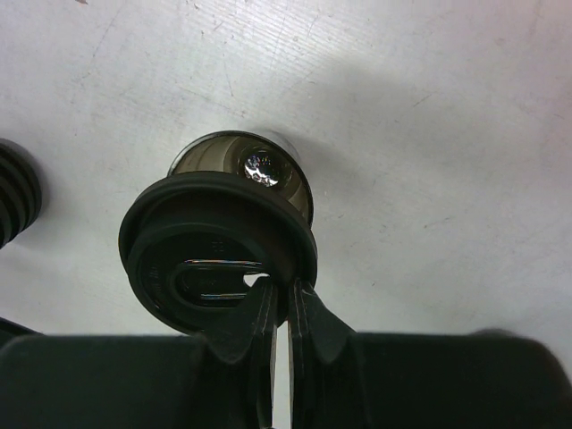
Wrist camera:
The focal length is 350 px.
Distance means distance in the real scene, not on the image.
<question>How far off is the point at 500,235 from the point at 100,80?</question>
<answer>35 cm</answer>
<question>Give the depth of the point at 497,214 relative to the camera.</question>
<answer>Its depth is about 28 cm.</answer>
<question>Estimate depth: the point at 500,235.</question>
<answer>That's 29 cm.</answer>
<question>How far away from the viewer does the point at 420,156 sit?</question>
<answer>It's 27 cm away.</answer>
